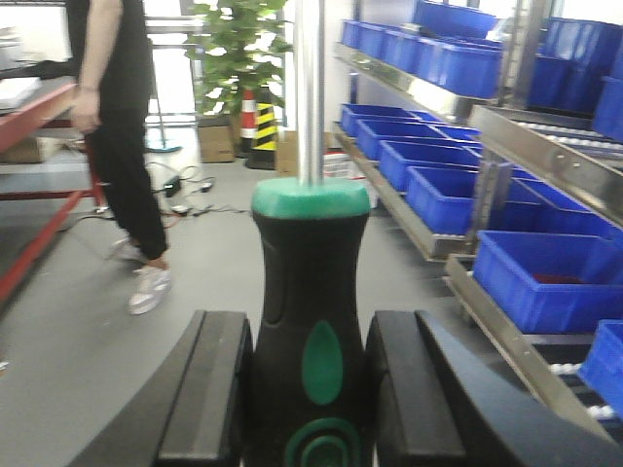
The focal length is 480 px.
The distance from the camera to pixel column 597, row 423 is 106 cm.
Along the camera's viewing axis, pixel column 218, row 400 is 8 cm out.
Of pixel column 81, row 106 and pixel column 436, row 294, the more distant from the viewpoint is pixel column 436, row 294.
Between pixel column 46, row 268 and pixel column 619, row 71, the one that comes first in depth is pixel column 619, row 71.
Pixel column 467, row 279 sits 158 cm from the camera.
